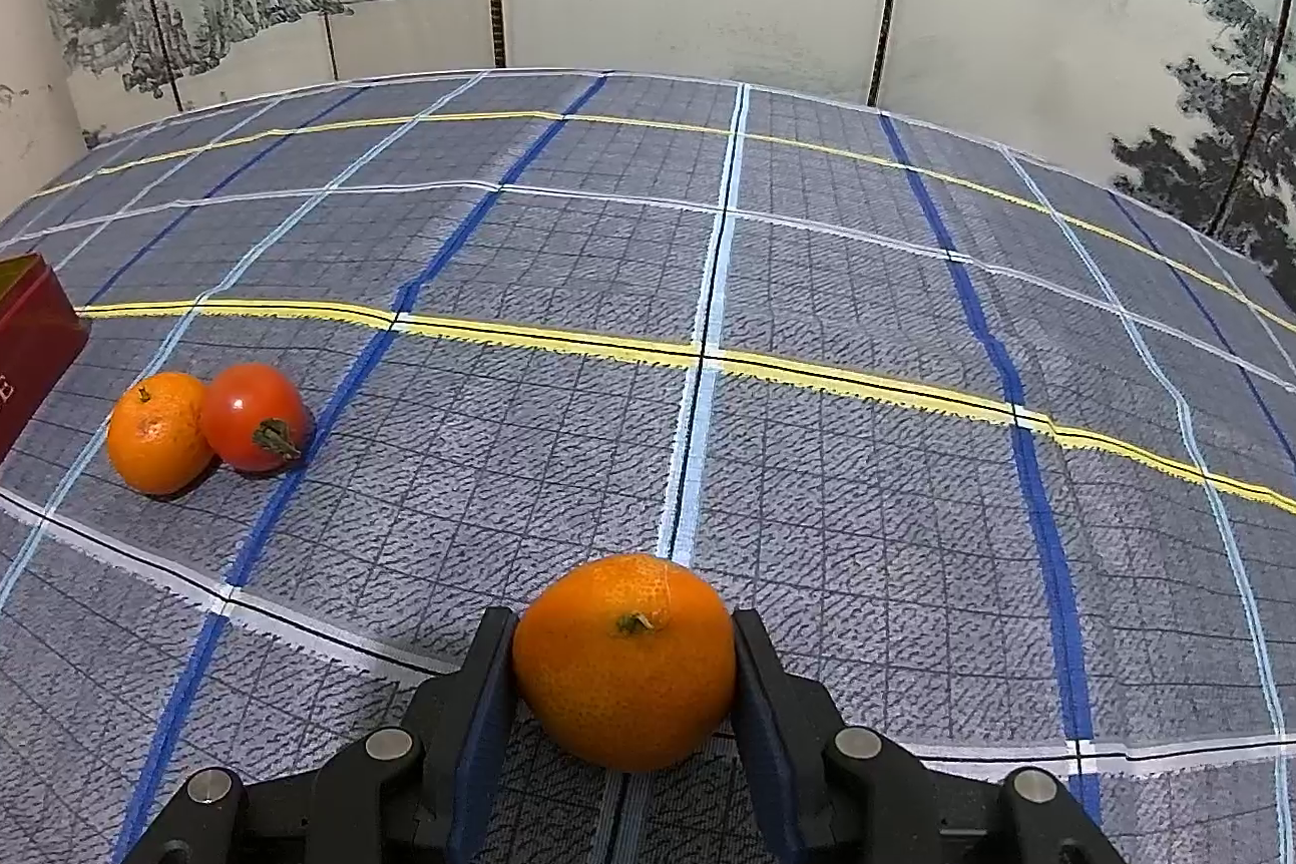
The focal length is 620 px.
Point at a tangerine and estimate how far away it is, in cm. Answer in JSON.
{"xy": [624, 662], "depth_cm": 9.4}
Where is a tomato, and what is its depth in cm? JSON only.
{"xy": [255, 416], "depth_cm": 14.0}
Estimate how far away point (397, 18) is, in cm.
74.1
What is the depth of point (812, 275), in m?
0.217
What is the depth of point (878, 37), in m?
0.558
